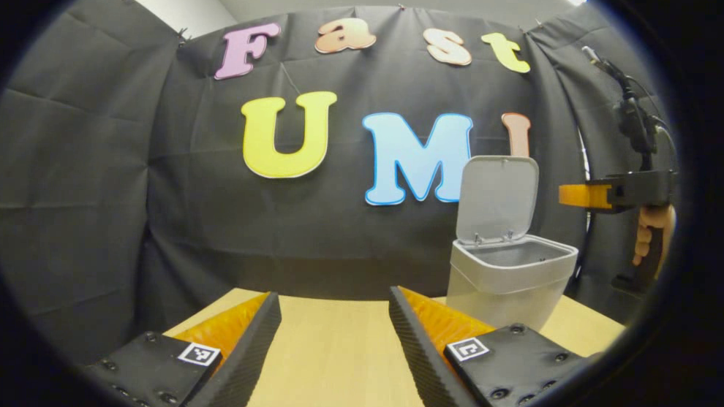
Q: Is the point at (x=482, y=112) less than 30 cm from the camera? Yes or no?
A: No.
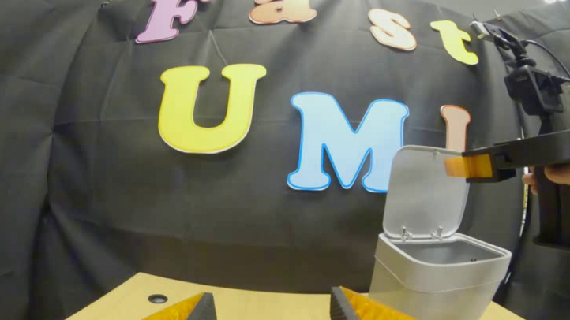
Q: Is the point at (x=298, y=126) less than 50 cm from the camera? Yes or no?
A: No.
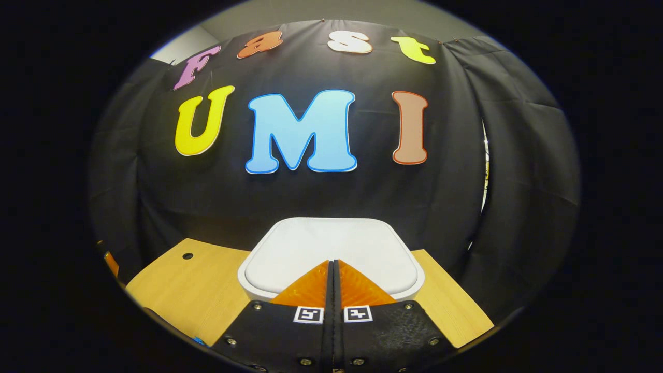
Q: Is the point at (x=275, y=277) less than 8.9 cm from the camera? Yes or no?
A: No.
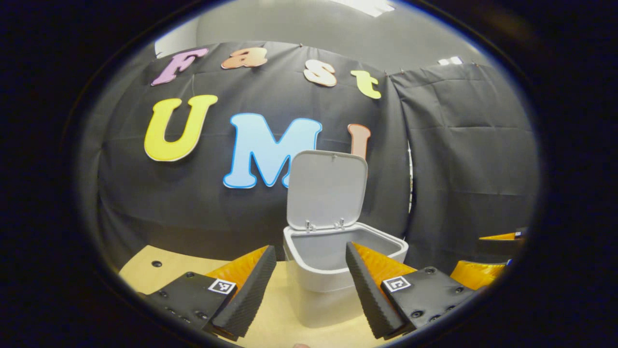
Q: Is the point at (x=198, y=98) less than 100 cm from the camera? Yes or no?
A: Yes.
